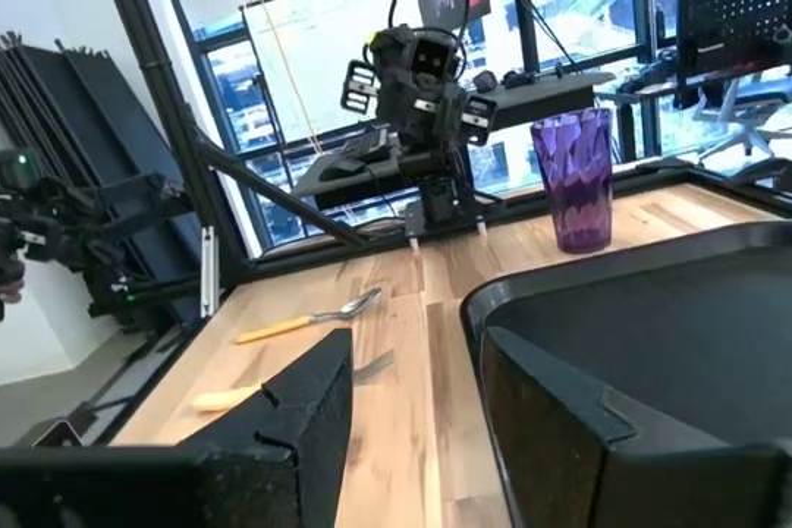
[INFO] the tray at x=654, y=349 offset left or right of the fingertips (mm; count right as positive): 208
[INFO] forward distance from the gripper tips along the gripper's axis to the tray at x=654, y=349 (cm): 23.3
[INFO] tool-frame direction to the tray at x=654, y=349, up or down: down
